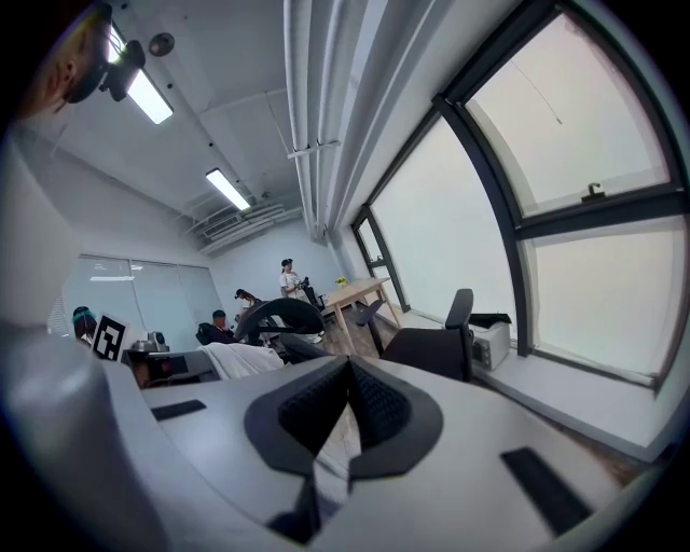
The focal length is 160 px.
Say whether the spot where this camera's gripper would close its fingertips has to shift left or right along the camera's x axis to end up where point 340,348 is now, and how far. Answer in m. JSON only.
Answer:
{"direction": "left", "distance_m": 0.127}

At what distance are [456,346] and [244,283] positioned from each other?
4163 mm

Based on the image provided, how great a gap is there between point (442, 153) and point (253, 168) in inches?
114.11

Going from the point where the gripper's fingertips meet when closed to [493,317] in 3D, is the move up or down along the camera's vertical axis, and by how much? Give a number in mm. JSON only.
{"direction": "down", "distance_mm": 214}

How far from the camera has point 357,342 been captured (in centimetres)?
216.0

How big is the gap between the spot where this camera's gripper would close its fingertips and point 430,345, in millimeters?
913

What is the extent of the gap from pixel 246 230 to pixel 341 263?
229.2 cm

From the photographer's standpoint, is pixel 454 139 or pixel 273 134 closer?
pixel 454 139

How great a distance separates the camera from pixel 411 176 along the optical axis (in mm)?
1231

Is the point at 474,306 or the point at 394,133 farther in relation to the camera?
the point at 474,306

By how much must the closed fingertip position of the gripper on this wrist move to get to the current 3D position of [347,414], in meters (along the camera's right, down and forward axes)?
(-0.009, 0.993, 0.913)

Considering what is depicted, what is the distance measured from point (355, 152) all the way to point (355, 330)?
2.407 meters

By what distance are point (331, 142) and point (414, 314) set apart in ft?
6.937

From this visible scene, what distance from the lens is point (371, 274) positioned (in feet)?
10.090

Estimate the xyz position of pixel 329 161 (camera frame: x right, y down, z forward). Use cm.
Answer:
(-18.4, -104.8, 127.8)

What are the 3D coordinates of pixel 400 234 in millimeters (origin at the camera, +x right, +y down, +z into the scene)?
(584, -492, 1792)

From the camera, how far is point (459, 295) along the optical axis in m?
0.623

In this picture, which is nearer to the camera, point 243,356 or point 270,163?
point 243,356

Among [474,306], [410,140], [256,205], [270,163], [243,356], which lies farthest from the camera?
[256,205]

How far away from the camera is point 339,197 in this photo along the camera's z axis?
2177mm

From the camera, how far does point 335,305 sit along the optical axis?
1726 millimetres

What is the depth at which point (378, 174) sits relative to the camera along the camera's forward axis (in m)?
1.444

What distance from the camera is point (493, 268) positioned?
0.863 m

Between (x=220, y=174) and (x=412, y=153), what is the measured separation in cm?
222.2

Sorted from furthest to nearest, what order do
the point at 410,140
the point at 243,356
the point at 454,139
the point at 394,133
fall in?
the point at 410,140, the point at 394,133, the point at 454,139, the point at 243,356

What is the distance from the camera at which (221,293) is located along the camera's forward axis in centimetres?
335.5

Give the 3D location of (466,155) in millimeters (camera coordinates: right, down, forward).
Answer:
(690, -720, 704)
